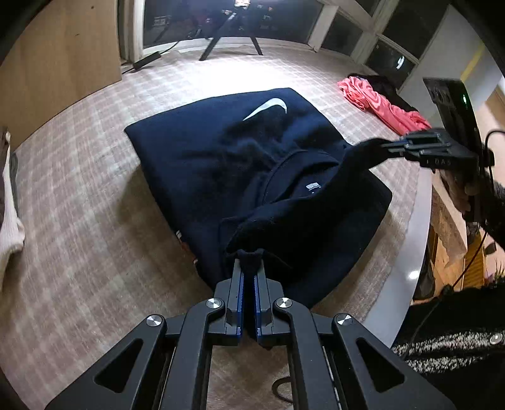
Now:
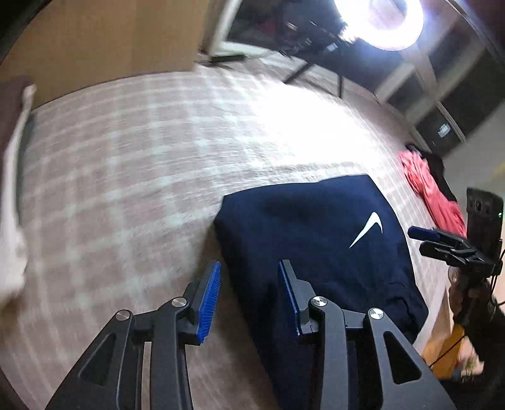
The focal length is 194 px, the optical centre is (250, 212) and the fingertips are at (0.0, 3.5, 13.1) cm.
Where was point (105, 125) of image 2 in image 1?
[66, 136]
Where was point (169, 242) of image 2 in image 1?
[110, 181]
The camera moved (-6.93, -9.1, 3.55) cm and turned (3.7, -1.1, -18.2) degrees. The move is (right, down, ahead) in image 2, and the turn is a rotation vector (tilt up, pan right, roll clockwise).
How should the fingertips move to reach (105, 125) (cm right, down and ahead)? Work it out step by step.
Same point in image 1: (66, 136)
Lens distortion: too large to triangulate
Depth ≈ 15.9 cm
Right of the camera ≈ -16.7 cm
Down from the camera ≈ -10.0 cm
From the fingertips = (right, down, depth) − fingertips = (-16.7, -10.0, 15.9) − (0.0, 3.5, 13.1) = (-16.7, -13.5, 2.8) cm
Would the fingertips close on that exact spot? no
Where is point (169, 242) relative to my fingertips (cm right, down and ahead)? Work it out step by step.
Same point in image 1: (110, 181)
Lens distortion: too large to triangulate
Depth ≈ 13.7 cm
Right of the camera ≈ -6.2 cm
Down from the camera ≈ 2.3 cm
From the fingertips = (right, down, depth) − fingertips = (-6.2, 2.3, 13.7) − (0.0, 3.5, 13.1) = (-6.2, -1.2, 0.6) cm
Would the fingertips close on that exact spot? no
